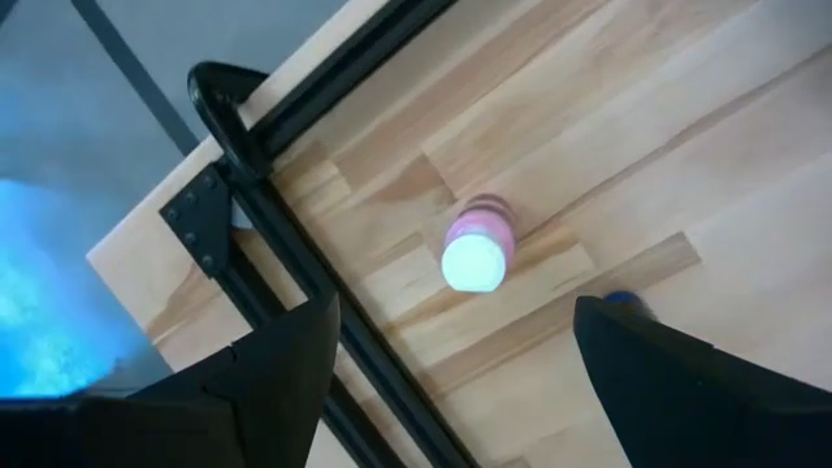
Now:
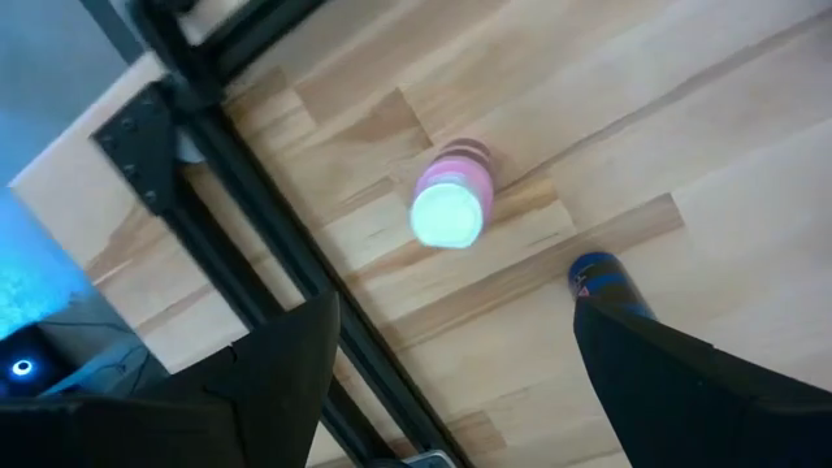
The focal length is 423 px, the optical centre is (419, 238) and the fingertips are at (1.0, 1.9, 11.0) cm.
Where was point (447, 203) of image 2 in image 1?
[473, 252]
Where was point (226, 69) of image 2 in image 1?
[273, 148]
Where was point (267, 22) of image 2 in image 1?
[308, 108]
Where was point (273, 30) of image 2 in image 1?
[313, 113]
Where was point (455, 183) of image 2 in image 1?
[479, 234]
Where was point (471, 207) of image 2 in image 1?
[495, 254]
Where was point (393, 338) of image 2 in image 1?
[430, 385]
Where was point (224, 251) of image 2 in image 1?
[270, 306]
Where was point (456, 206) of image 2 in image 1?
[482, 254]
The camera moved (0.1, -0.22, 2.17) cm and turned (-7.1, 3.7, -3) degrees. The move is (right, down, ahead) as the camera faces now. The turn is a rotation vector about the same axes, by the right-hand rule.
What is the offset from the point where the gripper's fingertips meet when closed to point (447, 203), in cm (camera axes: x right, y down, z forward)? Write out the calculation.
Match in image 1: (473, 252)
Lens distortion: small
With the camera's turn undone = (473, 252) rotated by (7.1, -3.7, 3) degrees = (446, 202)
Parallax in x = 446 − 447 = -1 px, too small to triangulate
Estimated depth ≈ 15.2 cm
Right of the camera = (x − centre x) × depth ÷ focal length = (447 − 419) × 15.2 ÷ 423 = 1.0 cm
Down from the camera = (y − centre y) × depth ÷ focal length = (203 − 238) × 15.2 ÷ 423 = -1.3 cm
Offset = (right, down, depth) − fingertips = (1.0, -1.3, 15.2) − (1.0, 1.9, 11.0) = (0.0, -3.2, 4.2) cm
Is that point where the fingertips would close? no
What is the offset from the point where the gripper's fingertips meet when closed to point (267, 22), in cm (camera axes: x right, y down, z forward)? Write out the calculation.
Match in image 1: (308, 108)
Lens distortion: small
With the camera's turn undone = (308, 108) rotated by (7.1, -3.7, 3) degrees = (281, 38)
Parallax in y = 38 − 22 = 16 px
Pixels from centre = 38 − 238 = -200 px
Depth = (focal length × move down − pixels from centre × move ahead) ÷ parallax = (423 × (-0.22) − (-200) × 2.17) ÷ 16 = (-93.06 − (-434)) ÷ 16 = 340.94 ÷ 16 = 21.3 cm
Right of the camera ≈ -7.8 cm
Down from the camera ≈ -11.0 cm
Offset = (right, down, depth) − fingertips = (-7.8, -11.0, 21.3) − (1.0, 1.9, 11.0) = (-8.8, -12.9, 10.3) cm
Is that point where the fingertips would close? no
